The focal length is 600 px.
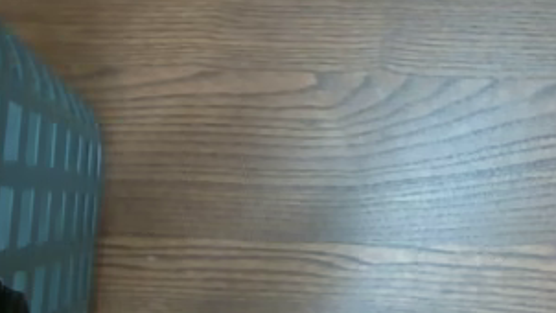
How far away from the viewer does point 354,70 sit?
1.426ft

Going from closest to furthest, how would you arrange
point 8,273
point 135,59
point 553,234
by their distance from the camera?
point 8,273, point 553,234, point 135,59

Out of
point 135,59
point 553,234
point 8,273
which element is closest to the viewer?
point 8,273

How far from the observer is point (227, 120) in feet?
1.432

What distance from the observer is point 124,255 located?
0.432 meters

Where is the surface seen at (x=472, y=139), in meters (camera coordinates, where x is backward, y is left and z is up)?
(-0.425, -0.140, 0.013)

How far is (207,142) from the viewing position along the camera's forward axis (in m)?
0.436

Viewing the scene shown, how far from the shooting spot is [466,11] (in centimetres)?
43.4

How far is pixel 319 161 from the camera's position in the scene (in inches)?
16.93

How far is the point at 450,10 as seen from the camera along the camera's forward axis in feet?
1.426

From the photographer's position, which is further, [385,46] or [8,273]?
[385,46]

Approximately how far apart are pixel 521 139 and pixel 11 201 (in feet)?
1.092

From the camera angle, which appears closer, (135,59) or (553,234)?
(553,234)

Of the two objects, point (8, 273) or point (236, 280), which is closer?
point (8, 273)

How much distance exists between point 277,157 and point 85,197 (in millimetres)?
132

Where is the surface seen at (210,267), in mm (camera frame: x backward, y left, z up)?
(-428, 46, -77)

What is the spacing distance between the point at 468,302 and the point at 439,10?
21.1cm

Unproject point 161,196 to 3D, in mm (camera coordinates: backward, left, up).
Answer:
(-434, 83, -27)

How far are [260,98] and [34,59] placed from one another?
183mm

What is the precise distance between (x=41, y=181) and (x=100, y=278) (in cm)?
15.9

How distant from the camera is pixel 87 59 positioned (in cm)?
44.6

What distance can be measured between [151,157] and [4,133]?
199 mm

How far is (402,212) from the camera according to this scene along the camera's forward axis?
1.389ft
